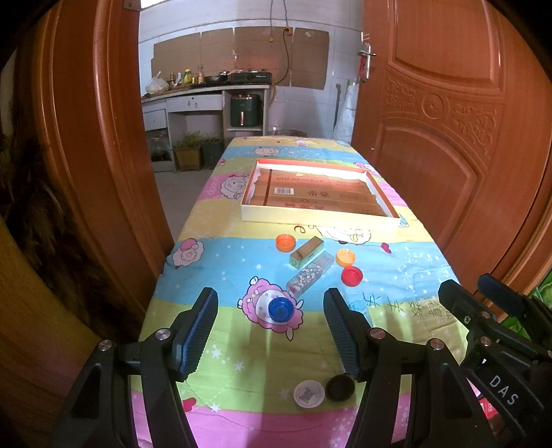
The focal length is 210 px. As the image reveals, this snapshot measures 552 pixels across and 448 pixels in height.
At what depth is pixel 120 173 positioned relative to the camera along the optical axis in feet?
0.60

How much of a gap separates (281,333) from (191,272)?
0.496ft

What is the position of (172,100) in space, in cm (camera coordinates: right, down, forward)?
(-81.2, -109.6, 133.0)

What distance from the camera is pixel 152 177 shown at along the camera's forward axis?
0.26 m

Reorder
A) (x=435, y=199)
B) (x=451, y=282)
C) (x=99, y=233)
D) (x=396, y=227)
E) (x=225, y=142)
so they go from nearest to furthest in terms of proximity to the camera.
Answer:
(x=451, y=282)
(x=99, y=233)
(x=396, y=227)
(x=435, y=199)
(x=225, y=142)

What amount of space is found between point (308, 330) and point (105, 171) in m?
0.29

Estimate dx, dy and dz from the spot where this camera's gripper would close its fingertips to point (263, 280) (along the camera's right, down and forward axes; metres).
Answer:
(-0.013, 0.026, 0.153)

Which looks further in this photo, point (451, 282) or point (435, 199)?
point (435, 199)

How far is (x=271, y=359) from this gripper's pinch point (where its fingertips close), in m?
0.12

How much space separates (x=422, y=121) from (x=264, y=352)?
79.8cm

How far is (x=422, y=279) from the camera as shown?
0.931ft

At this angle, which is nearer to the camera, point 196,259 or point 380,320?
point 380,320

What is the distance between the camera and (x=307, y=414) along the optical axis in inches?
6.06

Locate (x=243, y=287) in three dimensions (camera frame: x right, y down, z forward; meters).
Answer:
(-0.038, 0.069, 0.273)

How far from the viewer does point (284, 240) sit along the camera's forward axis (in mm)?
331

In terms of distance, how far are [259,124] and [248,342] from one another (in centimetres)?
174.7

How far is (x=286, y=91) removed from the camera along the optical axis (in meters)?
1.71

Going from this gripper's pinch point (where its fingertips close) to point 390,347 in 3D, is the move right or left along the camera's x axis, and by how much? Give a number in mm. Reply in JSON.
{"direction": "right", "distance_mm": 45}

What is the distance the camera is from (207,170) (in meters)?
1.80

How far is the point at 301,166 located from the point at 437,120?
0.50 meters

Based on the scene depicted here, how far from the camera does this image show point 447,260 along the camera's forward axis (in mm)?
536

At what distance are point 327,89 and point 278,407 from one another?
2.26m

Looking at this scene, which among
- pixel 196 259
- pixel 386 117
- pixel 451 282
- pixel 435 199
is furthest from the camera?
pixel 386 117

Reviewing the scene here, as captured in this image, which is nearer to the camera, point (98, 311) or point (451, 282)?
point (451, 282)

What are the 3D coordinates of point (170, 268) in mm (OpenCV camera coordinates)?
(-151, 49, 287)

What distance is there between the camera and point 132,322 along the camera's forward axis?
9.26 inches

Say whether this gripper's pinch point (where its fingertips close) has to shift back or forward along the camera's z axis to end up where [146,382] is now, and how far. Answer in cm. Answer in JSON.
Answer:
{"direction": "back", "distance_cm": 8.5}
